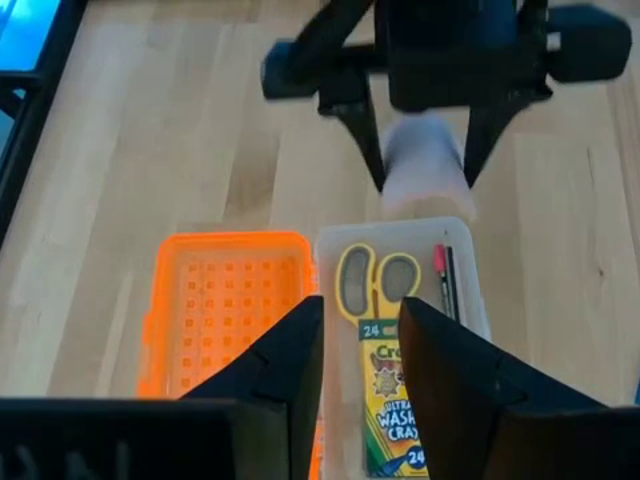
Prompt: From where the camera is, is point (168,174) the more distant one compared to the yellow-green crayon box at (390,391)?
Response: Yes.

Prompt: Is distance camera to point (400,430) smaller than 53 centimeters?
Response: Yes.

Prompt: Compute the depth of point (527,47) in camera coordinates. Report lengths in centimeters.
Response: 17 centimeters.

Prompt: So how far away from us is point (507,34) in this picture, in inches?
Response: 6 inches.

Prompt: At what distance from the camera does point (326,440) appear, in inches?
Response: 13 inches.

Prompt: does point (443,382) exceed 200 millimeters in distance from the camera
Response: No.

